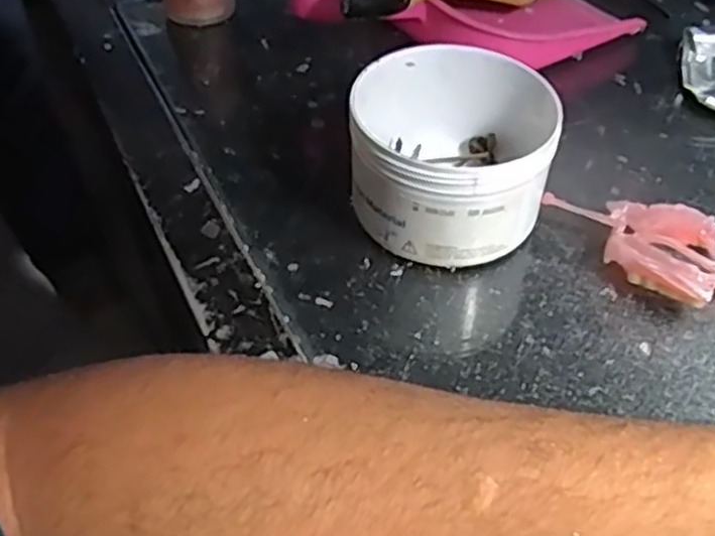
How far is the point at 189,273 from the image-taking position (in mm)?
347

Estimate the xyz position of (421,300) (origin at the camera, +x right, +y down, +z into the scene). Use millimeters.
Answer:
(28, 14, 333)

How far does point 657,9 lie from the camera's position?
1.666 ft

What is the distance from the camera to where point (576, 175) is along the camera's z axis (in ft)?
1.29

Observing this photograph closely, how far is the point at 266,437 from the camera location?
21.3cm

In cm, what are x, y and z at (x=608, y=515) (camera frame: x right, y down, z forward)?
(6.6, 6.5, 19.5)

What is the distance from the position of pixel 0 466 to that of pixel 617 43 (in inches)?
16.93

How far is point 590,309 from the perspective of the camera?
1.081 ft

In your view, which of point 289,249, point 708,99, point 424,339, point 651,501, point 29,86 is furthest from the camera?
point 29,86

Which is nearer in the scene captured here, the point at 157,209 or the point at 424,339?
the point at 424,339

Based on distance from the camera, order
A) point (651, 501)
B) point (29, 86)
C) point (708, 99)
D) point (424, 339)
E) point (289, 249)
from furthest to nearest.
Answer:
point (29, 86) → point (708, 99) → point (289, 249) → point (424, 339) → point (651, 501)

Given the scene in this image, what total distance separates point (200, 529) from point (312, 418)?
0.133ft

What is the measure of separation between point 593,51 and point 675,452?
1.126ft

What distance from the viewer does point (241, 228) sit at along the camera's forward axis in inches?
14.41

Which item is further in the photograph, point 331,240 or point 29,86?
point 29,86

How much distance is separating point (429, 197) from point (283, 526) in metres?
0.16

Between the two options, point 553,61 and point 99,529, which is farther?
point 553,61

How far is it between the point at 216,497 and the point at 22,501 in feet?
0.17

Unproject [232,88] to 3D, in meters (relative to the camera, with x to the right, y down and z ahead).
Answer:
(-0.070, -0.102, 0.443)

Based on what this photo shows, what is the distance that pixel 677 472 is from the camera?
0.20 metres

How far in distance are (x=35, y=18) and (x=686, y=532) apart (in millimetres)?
1072

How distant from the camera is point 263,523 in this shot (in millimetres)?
202

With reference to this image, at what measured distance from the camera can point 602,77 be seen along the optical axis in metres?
0.46
